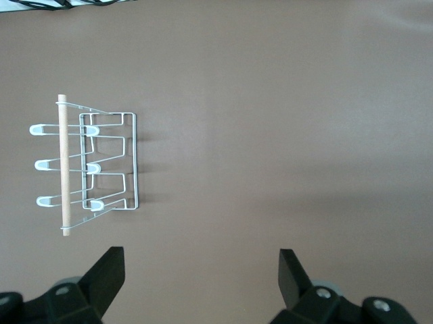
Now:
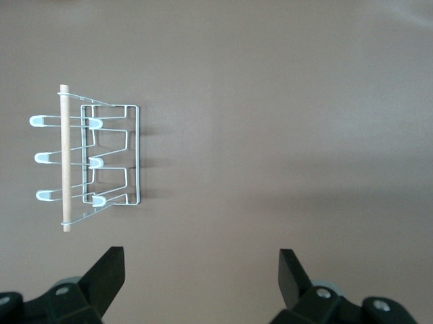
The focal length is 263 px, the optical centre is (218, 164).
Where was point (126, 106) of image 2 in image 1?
[123, 113]
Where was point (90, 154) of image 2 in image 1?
[89, 160]
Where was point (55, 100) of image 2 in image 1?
[54, 109]
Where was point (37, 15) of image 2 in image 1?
[36, 29]
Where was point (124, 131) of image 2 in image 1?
[121, 138]
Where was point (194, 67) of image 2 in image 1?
[188, 74]
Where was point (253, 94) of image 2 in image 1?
[245, 98]
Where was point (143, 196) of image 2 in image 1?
[142, 200]
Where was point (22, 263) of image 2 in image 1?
[24, 269]
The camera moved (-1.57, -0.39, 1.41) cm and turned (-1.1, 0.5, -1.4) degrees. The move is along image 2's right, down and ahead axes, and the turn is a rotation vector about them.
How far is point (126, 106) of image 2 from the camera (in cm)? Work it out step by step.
In image 1: (123, 113)
Lens distortion: small
Corrected for the turn = (123, 113) rotated by (1.1, -0.5, 1.4) degrees = (121, 105)
Shift in x = 121 - 126 = -5 px, too small to triangulate
Estimated depth ~ 59.3 cm
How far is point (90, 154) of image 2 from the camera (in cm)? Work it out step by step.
In image 1: (89, 160)
Lens distortion: small
Corrected for the turn = (89, 160) rotated by (1.1, -0.5, 1.4) degrees = (86, 152)
Shift in x = 86 - 90 = -4 px, too small to triangulate
Estimated depth ~ 60.6 cm
